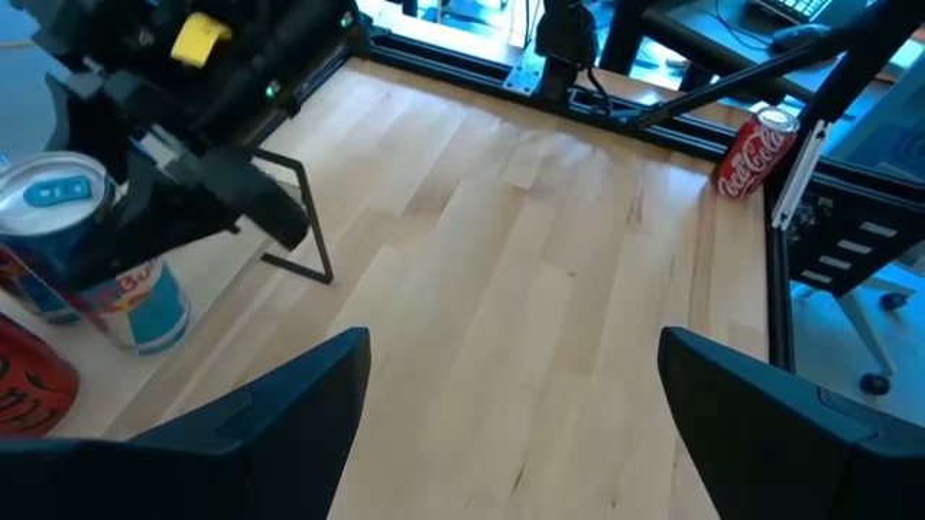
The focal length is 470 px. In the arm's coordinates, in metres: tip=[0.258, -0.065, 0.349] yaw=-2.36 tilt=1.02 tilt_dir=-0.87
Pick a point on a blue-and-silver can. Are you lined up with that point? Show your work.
Blue-and-silver can: pixel (59, 192)
Going straight down, the gripper lands: below the picture
Offset right in the picture ≈ -0.195 m
Offset up in the picture ≈ 0.109 m
Picture right, in the arm's axes = (cos(yaw), sin(yaw)) = (cos(-2.36), sin(-2.36)) = (-0.710, -0.704)
Picture up, in the arm's axes = (-sin(yaw), cos(yaw)) = (0.704, -0.710)
Move = offset right × picture right + offset up × picture up = -0.195 × (-0.710, -0.704) + 0.109 × (0.704, -0.710) = (0.215, 0.060) m
New position = tip + move = (0.258, -0.065) + (0.215, 0.060) = (0.473, -0.005) m
Distance to move = √(0.215² + 0.060²) = 0.223 m
Lined up (within 0.02 m)? 0.223 ≥ 0.02, so no
